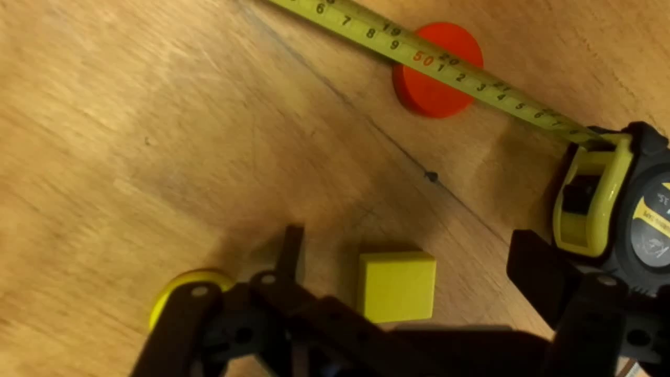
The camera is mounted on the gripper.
From the camera's view, does the red disc at (437,94) sit to the right or to the left of the tape measure at (648,220)?
(A) right
(B) left
Answer: B
If someone slid the red disc at (437,94) over to the tape measure at (648,220), would it travel up or down in the frame?
(A) down
(B) up
Answer: A
Which direction in the image, down or up, should the red disc at (437,94) be moved toward the loose yellow square at (399,287)?
(A) up
(B) down
Answer: B
To bring the loose yellow square at (399,287) to the tape measure at (648,220), is the motion to the right or to the left in the image?
(A) left
(B) right
Answer: B
Is the loose yellow square at (399,287) more than 2 cm wide?
(A) Yes
(B) No
Answer: A
